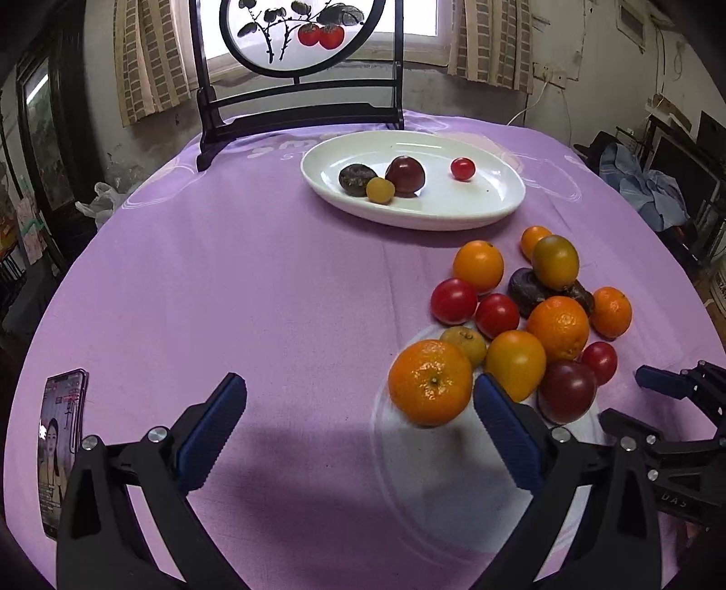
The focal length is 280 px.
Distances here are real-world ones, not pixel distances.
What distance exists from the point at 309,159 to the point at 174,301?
21.1 centimetres

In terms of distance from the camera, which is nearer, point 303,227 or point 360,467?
point 360,467

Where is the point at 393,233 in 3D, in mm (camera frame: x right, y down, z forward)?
(30, -58, 241)

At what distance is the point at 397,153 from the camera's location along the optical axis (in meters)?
0.351

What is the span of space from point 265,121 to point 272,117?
0.016m

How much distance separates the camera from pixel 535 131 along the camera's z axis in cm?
49.5

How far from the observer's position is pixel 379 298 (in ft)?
0.636

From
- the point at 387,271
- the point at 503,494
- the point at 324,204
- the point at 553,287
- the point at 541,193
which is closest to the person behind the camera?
the point at 503,494

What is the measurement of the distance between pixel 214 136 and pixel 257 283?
39.8cm

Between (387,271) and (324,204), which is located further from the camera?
(324,204)

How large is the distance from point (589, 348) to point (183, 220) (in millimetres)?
400

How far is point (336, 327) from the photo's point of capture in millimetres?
179

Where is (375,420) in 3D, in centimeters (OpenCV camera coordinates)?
(0.9, 6.5, 14.0)

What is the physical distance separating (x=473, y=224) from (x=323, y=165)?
0.645 feet

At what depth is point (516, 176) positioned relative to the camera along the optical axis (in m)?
0.268

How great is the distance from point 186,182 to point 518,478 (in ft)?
1.580

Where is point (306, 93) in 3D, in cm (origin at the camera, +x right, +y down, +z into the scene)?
(-19.7, -78.2, 84.0)

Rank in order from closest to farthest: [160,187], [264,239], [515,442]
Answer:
1. [515,442]
2. [264,239]
3. [160,187]

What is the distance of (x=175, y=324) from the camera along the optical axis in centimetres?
17.9

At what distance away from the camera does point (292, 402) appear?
146 mm

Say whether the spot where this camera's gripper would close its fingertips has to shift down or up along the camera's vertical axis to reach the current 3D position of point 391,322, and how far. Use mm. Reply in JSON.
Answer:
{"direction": "up", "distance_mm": 20}

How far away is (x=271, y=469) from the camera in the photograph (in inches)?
4.75

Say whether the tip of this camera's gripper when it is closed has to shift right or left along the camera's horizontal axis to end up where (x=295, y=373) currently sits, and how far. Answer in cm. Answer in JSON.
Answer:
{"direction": "left", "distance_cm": 3.7}

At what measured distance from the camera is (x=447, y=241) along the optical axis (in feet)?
0.766

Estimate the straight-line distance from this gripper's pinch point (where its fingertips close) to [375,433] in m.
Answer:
0.037

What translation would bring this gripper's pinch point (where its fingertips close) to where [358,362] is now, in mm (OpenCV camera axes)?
(0, 3, 32)

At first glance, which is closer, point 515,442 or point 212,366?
point 515,442
